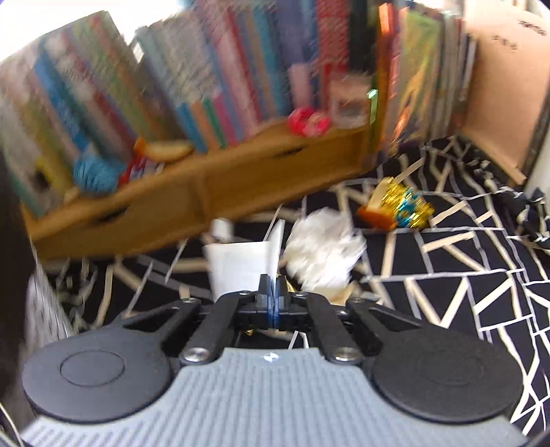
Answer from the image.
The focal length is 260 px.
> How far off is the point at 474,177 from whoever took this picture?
Approximately 12.8 inches
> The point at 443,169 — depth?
Approximately 13.7 inches
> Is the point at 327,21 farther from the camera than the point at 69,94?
Yes
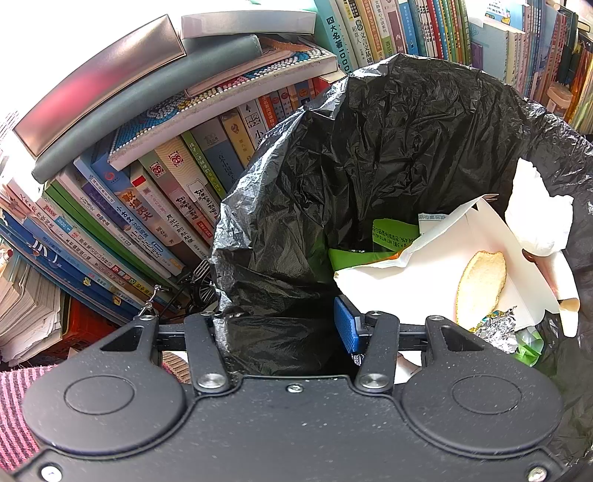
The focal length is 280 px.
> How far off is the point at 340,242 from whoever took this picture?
Approximately 9.0 inches
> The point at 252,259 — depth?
Approximately 4.7 inches
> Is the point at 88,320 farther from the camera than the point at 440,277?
Yes
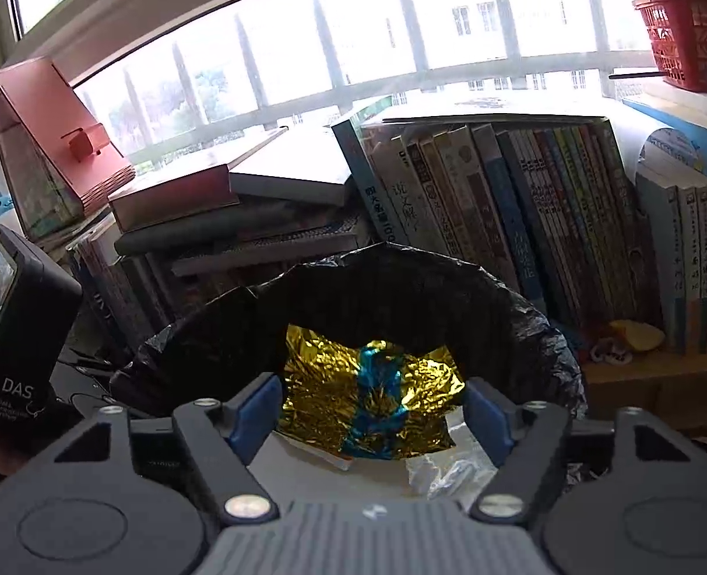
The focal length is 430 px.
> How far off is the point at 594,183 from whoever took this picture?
Approximately 12.4 inches
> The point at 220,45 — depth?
Approximately 21.8 inches
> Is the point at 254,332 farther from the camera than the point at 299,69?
No
